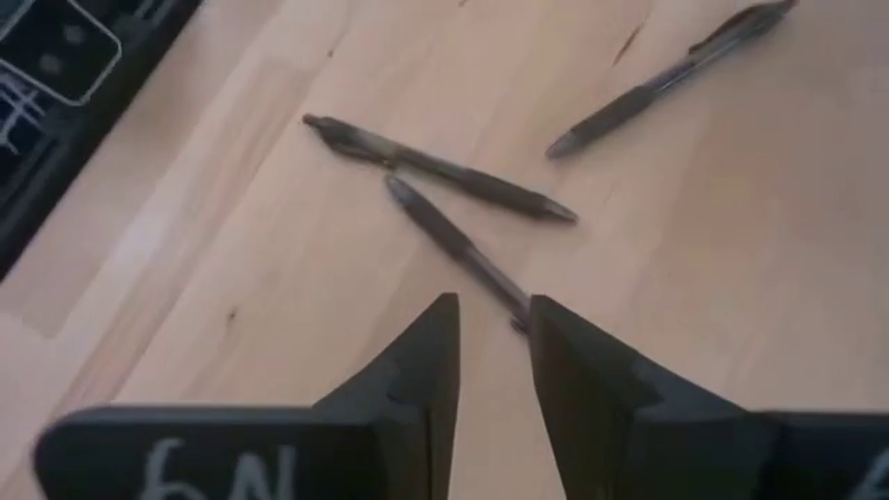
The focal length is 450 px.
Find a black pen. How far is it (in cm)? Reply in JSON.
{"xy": [356, 143], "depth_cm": 22.3}
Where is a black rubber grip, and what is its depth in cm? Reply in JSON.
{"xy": [636, 99], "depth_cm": 21.3}
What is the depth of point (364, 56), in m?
0.24
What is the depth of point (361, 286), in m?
0.21
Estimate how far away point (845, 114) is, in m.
0.21
